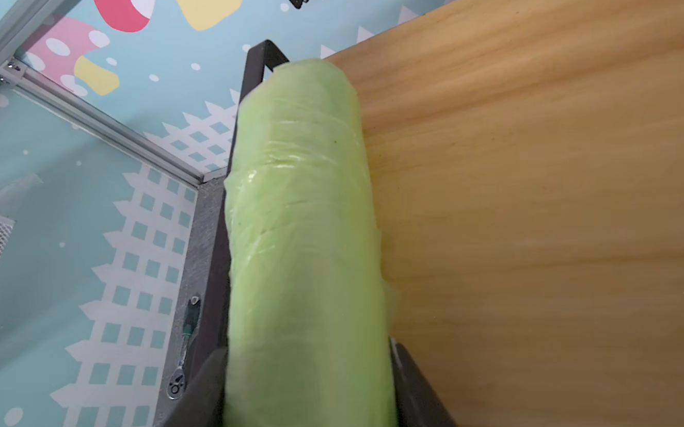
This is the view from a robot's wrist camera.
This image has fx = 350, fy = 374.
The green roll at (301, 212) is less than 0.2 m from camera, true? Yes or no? yes
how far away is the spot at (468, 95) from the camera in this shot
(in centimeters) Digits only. 13.3
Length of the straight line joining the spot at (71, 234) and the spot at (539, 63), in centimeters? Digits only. 69.2
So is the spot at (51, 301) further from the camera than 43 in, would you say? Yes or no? no
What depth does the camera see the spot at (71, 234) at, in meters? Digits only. 0.555
